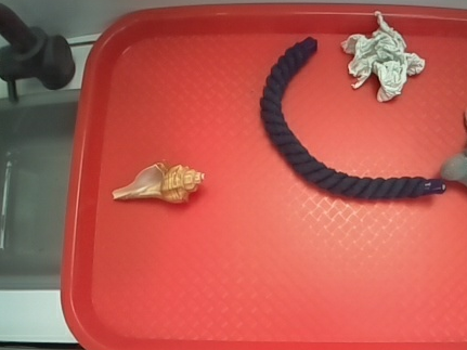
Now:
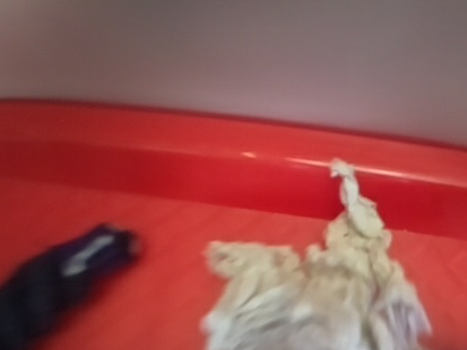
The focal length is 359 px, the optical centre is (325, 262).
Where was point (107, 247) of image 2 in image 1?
[312, 43]
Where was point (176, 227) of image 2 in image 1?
[327, 40]
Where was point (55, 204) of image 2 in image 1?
[280, 37]
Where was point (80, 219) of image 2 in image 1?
[292, 41]
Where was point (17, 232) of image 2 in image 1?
[268, 47]
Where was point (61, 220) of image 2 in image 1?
[284, 42]
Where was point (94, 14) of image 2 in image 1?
out of view
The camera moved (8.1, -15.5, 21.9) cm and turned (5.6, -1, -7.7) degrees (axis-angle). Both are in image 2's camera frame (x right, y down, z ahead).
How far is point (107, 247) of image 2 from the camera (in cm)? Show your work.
In image 1: (312, 43)
Lens distortion: too large to triangulate
Depth by eye ≈ 10.1 cm
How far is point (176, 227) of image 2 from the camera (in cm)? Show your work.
In image 1: (327, 40)
Lens distortion: too large to triangulate
Depth by eye ≈ 11.4 cm
